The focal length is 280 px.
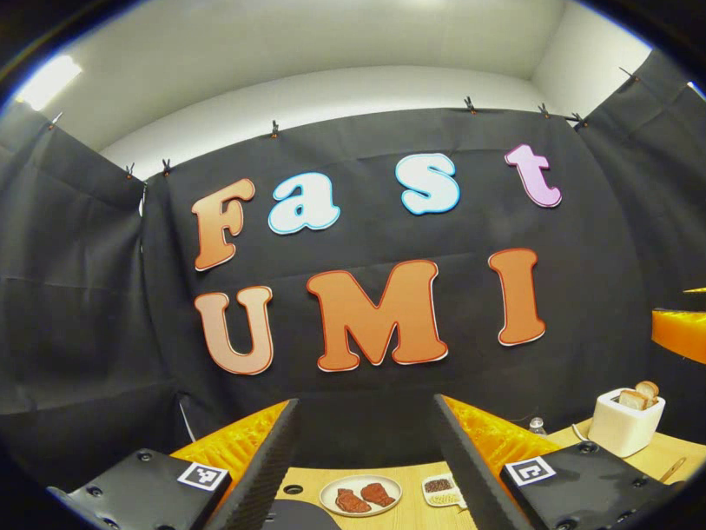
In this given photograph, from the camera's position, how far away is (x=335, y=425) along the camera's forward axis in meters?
0.691

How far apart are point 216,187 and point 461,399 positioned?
3.903ft

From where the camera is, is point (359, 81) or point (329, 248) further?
point (359, 81)

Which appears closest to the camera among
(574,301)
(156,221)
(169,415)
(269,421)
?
(269,421)

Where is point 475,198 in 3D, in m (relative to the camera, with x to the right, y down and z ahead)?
(0.364, -0.232, 0.755)

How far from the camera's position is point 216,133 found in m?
1.141

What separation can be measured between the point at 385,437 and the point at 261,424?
2.432ft

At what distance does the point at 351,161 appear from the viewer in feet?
2.907

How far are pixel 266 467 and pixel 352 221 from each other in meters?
0.780

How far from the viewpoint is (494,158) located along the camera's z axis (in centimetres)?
77.1

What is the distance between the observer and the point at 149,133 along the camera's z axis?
3.859 ft

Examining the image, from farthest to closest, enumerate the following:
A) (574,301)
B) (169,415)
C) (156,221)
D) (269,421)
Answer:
(156,221) → (169,415) → (574,301) → (269,421)

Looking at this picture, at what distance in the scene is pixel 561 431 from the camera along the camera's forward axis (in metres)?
0.487

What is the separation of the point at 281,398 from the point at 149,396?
523mm

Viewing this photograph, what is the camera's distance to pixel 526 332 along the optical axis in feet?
2.036

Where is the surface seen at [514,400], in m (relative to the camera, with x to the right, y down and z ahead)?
(0.445, 0.413, 0.581)

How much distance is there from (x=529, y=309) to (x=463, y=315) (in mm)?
192

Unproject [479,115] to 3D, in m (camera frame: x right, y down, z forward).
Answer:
(0.471, -0.657, 0.830)

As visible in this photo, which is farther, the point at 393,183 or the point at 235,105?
the point at 235,105

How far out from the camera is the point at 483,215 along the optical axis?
735mm

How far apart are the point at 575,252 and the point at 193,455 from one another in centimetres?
91.2

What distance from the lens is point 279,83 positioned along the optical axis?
120.3 centimetres

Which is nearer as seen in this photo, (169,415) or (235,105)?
(169,415)
